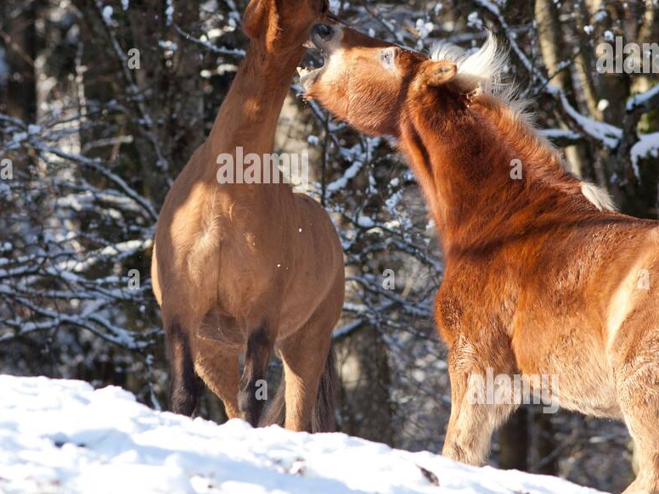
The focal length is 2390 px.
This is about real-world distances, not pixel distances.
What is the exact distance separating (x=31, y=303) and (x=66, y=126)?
27.8ft

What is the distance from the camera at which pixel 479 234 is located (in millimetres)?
13146

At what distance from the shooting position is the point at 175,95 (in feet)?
83.2

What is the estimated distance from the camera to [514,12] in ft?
83.8

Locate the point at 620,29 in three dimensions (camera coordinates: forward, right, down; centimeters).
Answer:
(2505, 304, -228)

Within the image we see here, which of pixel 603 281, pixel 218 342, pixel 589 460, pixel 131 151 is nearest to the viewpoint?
pixel 603 281

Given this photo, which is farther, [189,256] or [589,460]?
[589,460]

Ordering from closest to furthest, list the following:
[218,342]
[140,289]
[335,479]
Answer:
[335,479] → [218,342] → [140,289]

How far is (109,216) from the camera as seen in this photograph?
26674 mm

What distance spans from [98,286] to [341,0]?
3932 millimetres

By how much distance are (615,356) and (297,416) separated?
14.9 ft

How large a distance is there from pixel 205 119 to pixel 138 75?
5.83 feet

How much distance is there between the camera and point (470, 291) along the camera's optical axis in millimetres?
12758

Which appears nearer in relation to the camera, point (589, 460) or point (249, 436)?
point (249, 436)

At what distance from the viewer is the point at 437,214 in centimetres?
1376

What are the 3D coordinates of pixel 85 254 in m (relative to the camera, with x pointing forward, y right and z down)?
(24.63, -2.52, 0.08)

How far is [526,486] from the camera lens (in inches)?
398

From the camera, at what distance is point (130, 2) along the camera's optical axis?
25771 mm

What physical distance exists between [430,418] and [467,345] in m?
25.4

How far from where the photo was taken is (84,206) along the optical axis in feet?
85.6

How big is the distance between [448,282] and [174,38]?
42.0 ft

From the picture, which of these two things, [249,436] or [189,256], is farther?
[189,256]

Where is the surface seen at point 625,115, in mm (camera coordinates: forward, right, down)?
(22837, 2820, -1251)
